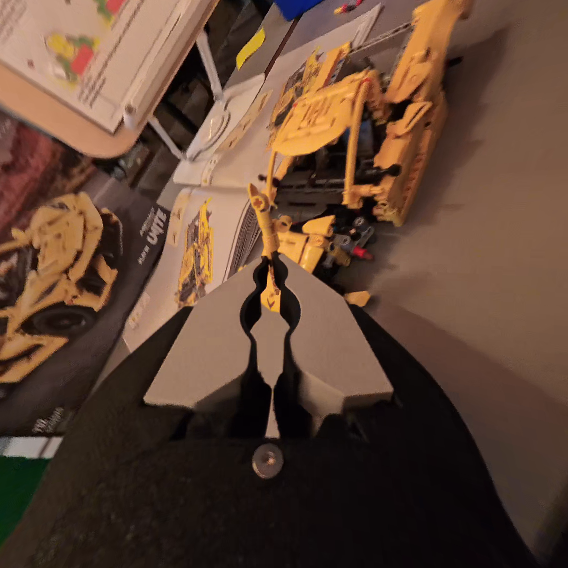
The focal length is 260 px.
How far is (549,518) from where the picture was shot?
0.108 m

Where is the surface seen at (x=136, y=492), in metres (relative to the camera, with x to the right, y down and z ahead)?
(-0.026, 0.037, 0.045)

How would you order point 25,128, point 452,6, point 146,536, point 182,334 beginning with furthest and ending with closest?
point 25,128, point 452,6, point 182,334, point 146,536

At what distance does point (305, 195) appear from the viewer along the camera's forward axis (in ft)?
0.649

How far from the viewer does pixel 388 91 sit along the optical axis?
180mm

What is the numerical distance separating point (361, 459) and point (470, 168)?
199mm

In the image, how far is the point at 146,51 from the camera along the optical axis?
320mm

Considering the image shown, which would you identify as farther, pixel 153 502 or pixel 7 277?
pixel 7 277

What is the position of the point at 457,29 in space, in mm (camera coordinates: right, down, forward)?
(149, -220, 225)

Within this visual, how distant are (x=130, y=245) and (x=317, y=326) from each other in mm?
405

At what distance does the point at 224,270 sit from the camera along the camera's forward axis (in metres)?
0.279

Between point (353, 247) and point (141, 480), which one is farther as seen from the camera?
point (353, 247)

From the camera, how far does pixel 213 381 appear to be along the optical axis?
6.8 centimetres

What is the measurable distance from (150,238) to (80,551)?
17.14 inches

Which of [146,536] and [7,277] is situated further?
[7,277]

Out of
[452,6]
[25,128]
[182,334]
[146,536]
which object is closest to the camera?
[146,536]

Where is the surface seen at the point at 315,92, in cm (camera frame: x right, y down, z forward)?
(2.4, -14.9, 19.9)

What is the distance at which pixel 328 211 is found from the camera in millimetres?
188

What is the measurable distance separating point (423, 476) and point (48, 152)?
1.537 feet

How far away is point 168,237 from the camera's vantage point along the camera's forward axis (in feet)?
1.296

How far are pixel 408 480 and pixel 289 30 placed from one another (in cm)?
63.6

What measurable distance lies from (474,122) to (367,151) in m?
0.072

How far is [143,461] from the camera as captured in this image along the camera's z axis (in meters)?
0.049
